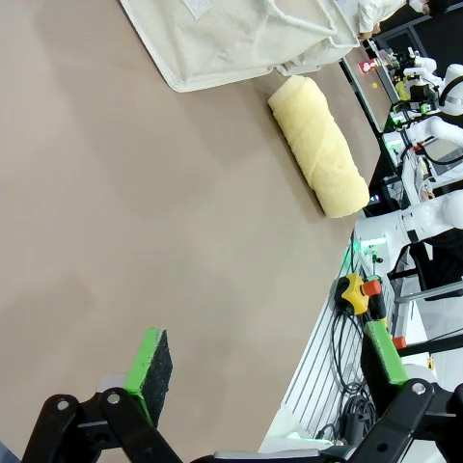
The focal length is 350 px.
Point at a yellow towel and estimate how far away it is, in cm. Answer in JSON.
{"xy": [298, 103], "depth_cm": 46.9}
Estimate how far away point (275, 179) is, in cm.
45.3
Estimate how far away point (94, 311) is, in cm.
21.0
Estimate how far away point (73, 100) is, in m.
0.234
